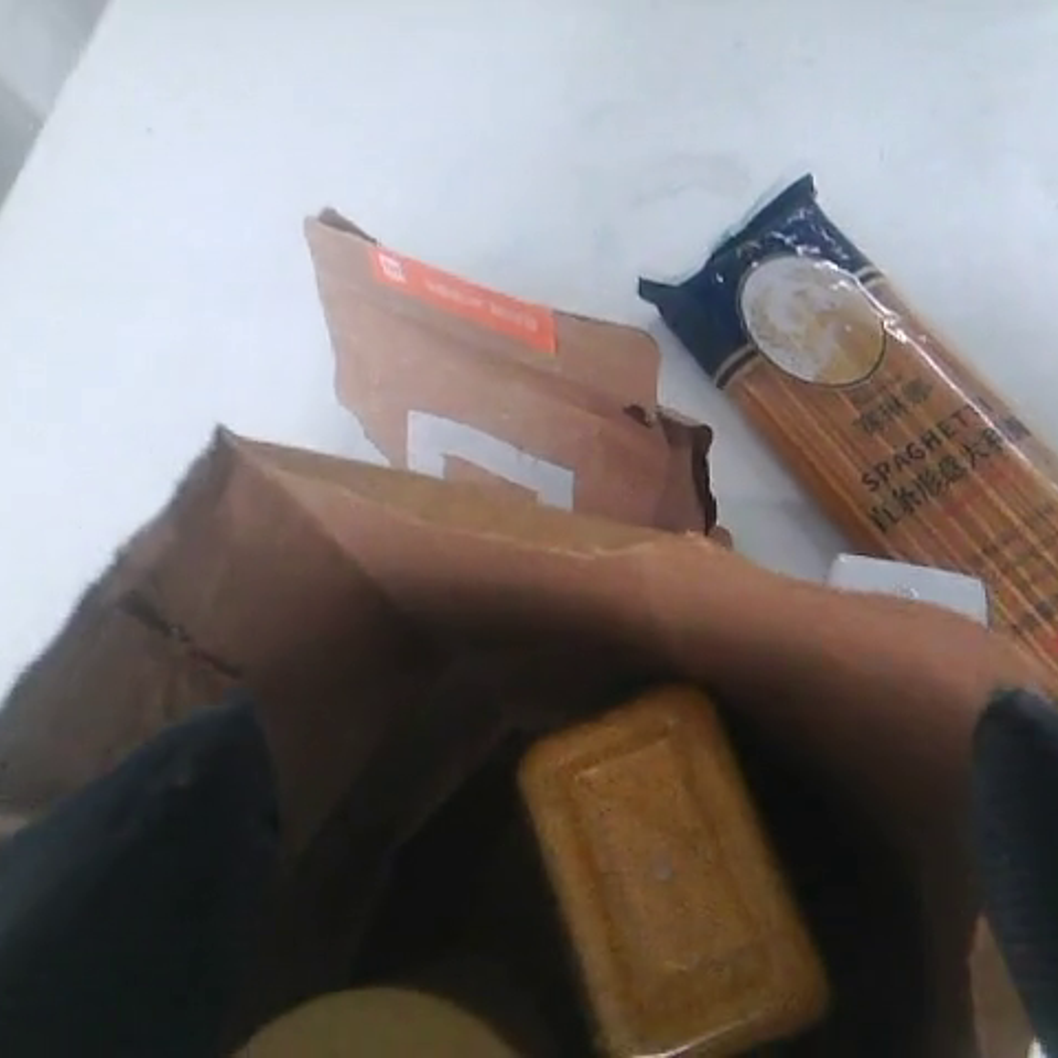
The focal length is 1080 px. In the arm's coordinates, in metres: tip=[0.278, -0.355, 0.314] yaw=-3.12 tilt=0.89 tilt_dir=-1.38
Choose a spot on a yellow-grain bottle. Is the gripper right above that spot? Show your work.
Yellow-grain bottle: at (666, 871)
Spot straight below the gripper: (747, 937)
Gap right in the image ≈ -0.018 m
Gap up in the image ≈ 0.014 m
Image right, in the arm's axes = (cos(yaw), sin(yaw)) = (cos(-3.12), sin(-3.12)) = (-1.000, -0.022)
Image up, in the arm's axes = (-sin(yaw), cos(yaw)) = (0.022, -1.000)
Move = gap right × image right + gap up × image up = -0.018 × (-1.000, -0.022) + 0.014 × (0.022, -1.000) = (0.018, -0.014) m
Target = tip + move = (0.278, -0.355) + (0.018, -0.014) = (0.296, -0.369) m
Length of the move = √(0.018² + (-0.014)²) = 0.023 m
Lined up (within 0.02 m)? 0.023 ≥ 0.02, so no
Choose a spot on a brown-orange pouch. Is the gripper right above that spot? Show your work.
Brown-orange pouch: at (503, 406)
Spot straight below the gripper: (747, 937)
Gap right in the image ≈ -0.070 m
Gap up in the image ≈ 0.160 m
Image right, in the arm's axes = (cos(yaw), sin(yaw)) = (cos(-3.12), sin(-3.12)) = (-1.000, -0.022)
Image up, in the arm's axes = (-sin(yaw), cos(yaw)) = (0.022, -1.000)
Move = gap right × image right + gap up × image up = -0.070 × (-1.000, -0.022) + 0.160 × (0.022, -1.000) = (0.074, -0.158) m
Target = tip + move = (0.278, -0.355) + (0.074, -0.158) = (0.352, -0.513) m
Length of the move = √(0.074² + (-0.158)²) = 0.174 m
Lined up (within 0.02 m)? 0.174 ≥ 0.02, so no
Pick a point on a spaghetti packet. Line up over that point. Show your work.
Spaghetti packet: at (964, 472)
Spot straight below the gripper: (747, 937)
Gap right in the image ≈ 0.082 m
Gap up in the image ≈ 0.179 m
Image right, in the arm's axes = (cos(yaw), sin(yaw)) = (cos(-3.12), sin(-3.12)) = (-1.000, -0.022)
Image up, in the arm's axes = (-sin(yaw), cos(yaw)) = (0.022, -1.000)
Move = gap right × image right + gap up × image up = 0.082 × (-1.000, -0.022) + 0.179 × (0.022, -1.000) = (-0.078, -0.181) m
Target = tip + move = (0.278, -0.355) + (-0.078, -0.181) = (0.200, -0.536) m
Length of the move = √((-0.078)² + (-0.181)²) = 0.197 m
Already lined up (within 0.02 m)? 0.197 ≥ 0.02, so no
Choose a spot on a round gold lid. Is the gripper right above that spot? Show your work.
Round gold lid: at (371, 1026)
Spot straight below the gripper: (747, 937)
Gap right in the image ≈ -0.083 m
Gap up in the image ≈ -0.017 m
Image right, in the arm's axes = (cos(yaw), sin(yaw)) = (cos(-3.12), sin(-3.12)) = (-1.000, -0.022)
Image up, in the arm's axes = (-sin(yaw), cos(yaw)) = (0.022, -1.000)
Move = gap right × image right + gap up × image up = -0.083 × (-1.000, -0.022) + (-0.017) × (0.022, -1.000) = (0.083, 0.019) m
Target = tip + move = (0.278, -0.355) + (0.083, 0.019) = (0.361, -0.336) m
Length of the move = √(0.083² + 0.019²) = 0.085 m
Lined up (within 0.02 m)? 0.085 ≥ 0.02, so no
